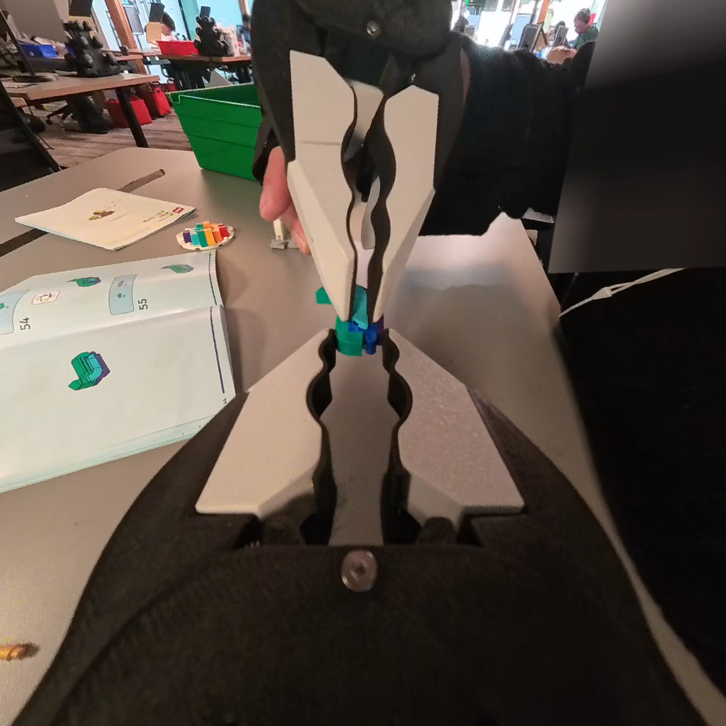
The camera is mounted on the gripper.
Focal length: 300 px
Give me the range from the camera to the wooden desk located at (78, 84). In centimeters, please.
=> about 206.4 cm
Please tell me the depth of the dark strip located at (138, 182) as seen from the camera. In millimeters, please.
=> about 490 mm
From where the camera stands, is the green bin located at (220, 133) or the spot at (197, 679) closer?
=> the spot at (197, 679)
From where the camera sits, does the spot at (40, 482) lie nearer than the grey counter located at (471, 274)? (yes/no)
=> yes
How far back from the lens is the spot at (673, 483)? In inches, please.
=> about 5.4 in
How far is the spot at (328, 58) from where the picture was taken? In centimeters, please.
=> about 12.3 cm
